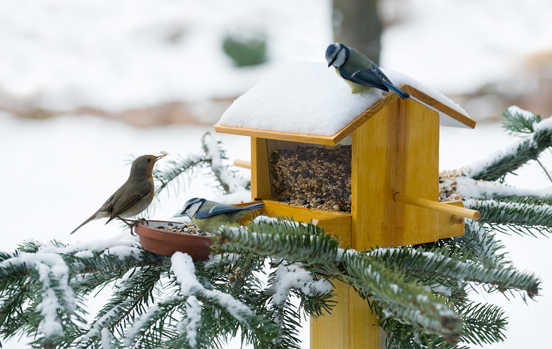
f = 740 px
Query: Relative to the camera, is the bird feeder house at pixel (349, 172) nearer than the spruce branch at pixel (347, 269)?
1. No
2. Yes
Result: 1. No
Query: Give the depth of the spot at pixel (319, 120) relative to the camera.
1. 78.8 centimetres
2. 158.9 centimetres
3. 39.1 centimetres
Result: 1. 78.8 centimetres
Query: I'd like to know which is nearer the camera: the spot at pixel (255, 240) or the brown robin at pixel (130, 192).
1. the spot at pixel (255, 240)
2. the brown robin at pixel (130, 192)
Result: 1. the spot at pixel (255, 240)
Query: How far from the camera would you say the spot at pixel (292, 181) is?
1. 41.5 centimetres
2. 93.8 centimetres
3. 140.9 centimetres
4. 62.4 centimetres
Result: 2. 93.8 centimetres
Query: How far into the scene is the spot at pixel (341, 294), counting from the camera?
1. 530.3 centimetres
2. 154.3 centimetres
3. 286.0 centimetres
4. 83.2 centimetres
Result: 4. 83.2 centimetres
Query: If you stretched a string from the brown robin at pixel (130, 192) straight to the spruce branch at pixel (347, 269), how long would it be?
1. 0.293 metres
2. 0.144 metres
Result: 1. 0.293 metres
